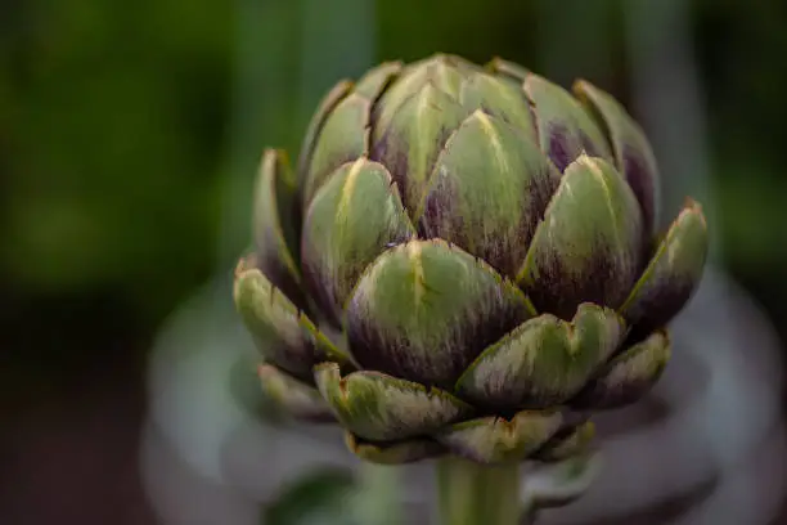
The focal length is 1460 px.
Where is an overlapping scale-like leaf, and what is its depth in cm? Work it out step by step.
Location: (430, 312)
Opposite edges: (347, 328), (522, 294)
Apparent span = √((522 − 347)² + (328 − 294)²) = 178 px
Physical span ≈ 3.6 cm
Depth = focal length × physical span ÷ apparent span = 1460 × 3.6 ÷ 178 = 29.5 cm
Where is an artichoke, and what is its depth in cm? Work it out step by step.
Location: (466, 263)
Opposite edges: (234, 286), (705, 239)
Apparent span = √((705 − 234)² + (286 − 239)²) = 473 px
Physical span ≈ 9.9 cm
Depth = focal length × physical span ÷ apparent span = 1460 × 9.9 ÷ 473 = 30.6 cm
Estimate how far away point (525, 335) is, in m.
0.295
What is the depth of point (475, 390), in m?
0.301
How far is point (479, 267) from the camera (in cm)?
29.7
